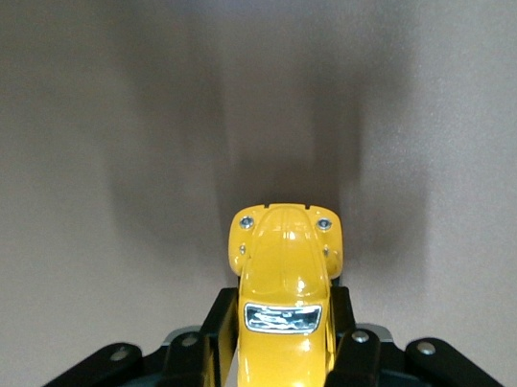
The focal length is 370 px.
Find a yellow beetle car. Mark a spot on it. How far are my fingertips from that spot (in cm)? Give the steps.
Where the fingertips would meet: at (284, 305), depth ≈ 16.4 cm
Yellow beetle car: at (284, 245), depth ≈ 14.3 cm
Forward = object depth − fingertip depth = 14.3 − 16.4 = -2.1 cm
Right of the fingertips ≈ 0.1 cm
Down from the fingertips ≈ -3.1 cm
Distance = √(forward² + right² + down²) = √((-2.1)² + 0.1² + (-3.1)²) = 3.7 cm
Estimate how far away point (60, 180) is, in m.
0.165
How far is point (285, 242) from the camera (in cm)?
14.3
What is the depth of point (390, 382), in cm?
10.5
